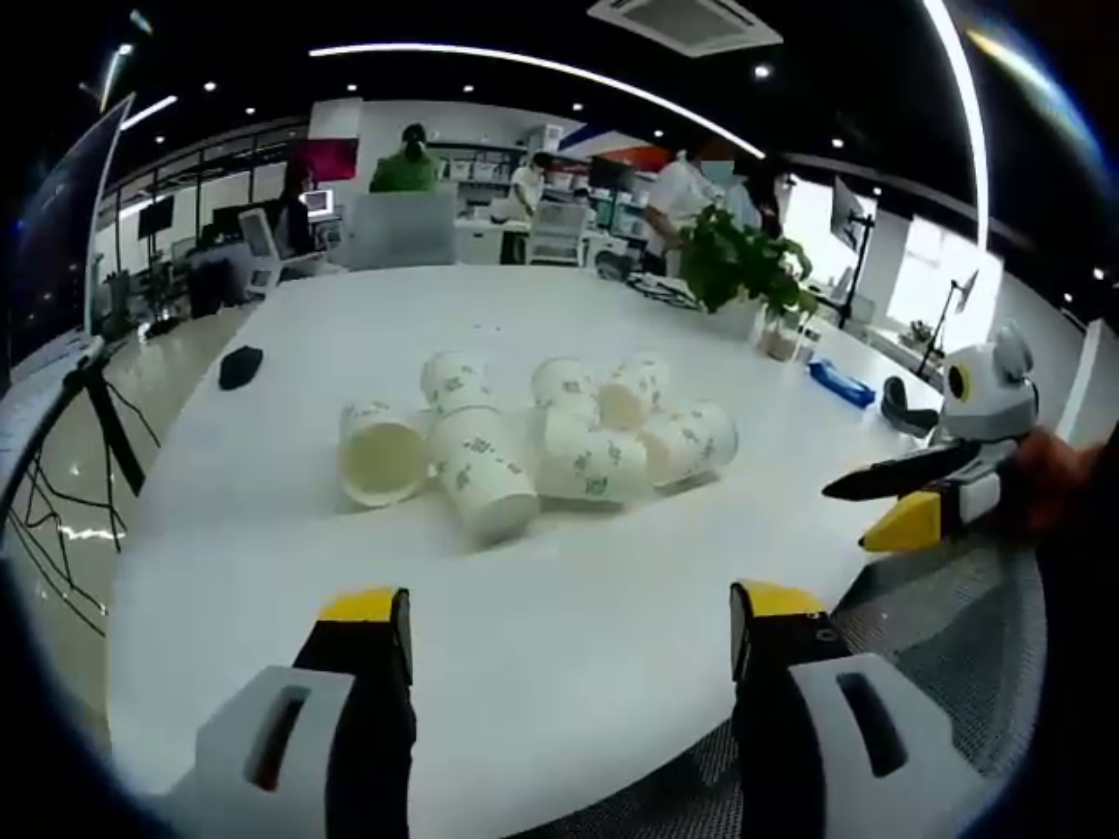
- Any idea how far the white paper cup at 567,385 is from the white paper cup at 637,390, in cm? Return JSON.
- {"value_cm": 8}
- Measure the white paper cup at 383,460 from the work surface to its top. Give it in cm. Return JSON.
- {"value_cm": 7}
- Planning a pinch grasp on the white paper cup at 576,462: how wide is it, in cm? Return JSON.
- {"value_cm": 5}
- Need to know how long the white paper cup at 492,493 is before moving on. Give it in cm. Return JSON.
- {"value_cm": 10}
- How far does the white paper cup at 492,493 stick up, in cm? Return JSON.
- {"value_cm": 7}
